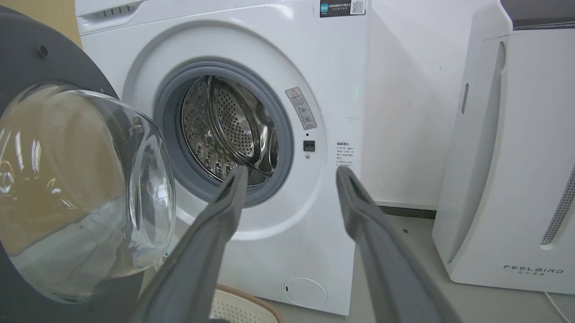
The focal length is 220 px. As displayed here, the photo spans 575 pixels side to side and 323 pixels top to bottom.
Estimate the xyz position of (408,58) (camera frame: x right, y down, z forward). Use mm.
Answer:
(410, -348, 748)

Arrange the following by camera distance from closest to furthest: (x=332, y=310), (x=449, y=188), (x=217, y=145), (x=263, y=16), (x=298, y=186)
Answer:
(x=263, y=16) < (x=298, y=186) < (x=332, y=310) < (x=449, y=188) < (x=217, y=145)

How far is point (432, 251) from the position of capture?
30.71 inches

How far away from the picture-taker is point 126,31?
0.430 metres

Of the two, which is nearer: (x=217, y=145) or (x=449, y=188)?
(x=449, y=188)

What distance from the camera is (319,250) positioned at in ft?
1.655

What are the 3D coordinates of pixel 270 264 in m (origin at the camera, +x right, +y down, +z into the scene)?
(-0.041, 0.259, 0.562)

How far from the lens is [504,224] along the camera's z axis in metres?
0.524

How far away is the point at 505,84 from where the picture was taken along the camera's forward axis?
1.419ft

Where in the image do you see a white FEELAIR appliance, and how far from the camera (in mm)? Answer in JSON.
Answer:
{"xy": [510, 157], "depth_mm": 465}

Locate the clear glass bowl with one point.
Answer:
[84, 189]

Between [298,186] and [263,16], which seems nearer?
[263,16]

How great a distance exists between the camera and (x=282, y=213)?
0.511 metres

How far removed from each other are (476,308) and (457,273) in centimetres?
9.3

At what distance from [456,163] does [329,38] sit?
1.804 ft

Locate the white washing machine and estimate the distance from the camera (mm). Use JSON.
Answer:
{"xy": [314, 80], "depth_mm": 370}

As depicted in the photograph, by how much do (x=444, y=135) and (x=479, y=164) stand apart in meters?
0.309

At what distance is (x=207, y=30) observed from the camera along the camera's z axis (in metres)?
0.400

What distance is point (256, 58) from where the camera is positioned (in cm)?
39.8

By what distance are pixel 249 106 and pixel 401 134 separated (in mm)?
574
